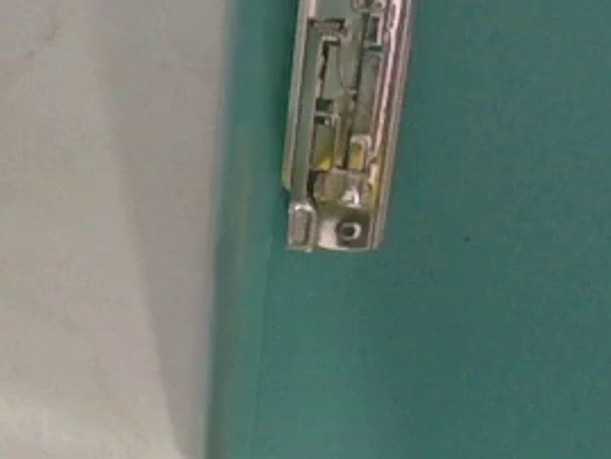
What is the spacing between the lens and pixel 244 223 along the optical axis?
290 mm

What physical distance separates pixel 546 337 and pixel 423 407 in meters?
0.045

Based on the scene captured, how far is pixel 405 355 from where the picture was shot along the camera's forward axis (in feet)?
0.976

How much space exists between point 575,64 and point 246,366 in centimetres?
13.8

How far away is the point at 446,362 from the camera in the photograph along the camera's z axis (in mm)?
297

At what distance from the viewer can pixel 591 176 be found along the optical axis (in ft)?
0.926

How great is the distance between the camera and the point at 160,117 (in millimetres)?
285

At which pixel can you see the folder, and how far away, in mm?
(598, 310), 291 mm

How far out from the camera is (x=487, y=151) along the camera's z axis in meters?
0.282

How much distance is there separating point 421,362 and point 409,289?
25 mm

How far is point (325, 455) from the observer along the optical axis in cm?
30.7

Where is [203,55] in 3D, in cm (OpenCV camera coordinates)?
(-3.2, -5.4, 28.0)

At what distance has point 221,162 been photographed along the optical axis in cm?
28.7

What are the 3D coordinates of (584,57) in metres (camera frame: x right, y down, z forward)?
(0.080, -0.049, 0.275)

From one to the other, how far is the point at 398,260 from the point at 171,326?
7.8cm
